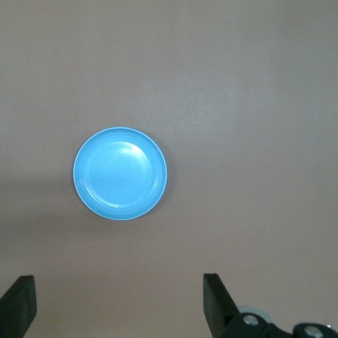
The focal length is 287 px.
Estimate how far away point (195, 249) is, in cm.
64.3
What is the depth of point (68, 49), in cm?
59.5
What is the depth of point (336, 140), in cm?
61.0
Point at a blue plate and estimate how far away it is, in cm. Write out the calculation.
Pixel: (119, 172)
Edge pixels: (72, 173), (167, 173)
Span in the image = 167 − 72 = 95 px
Physical span ≈ 19.9 cm
Distance = focal length × physical span / span in the image = 287 × 19.9 / 95 = 60.1 cm
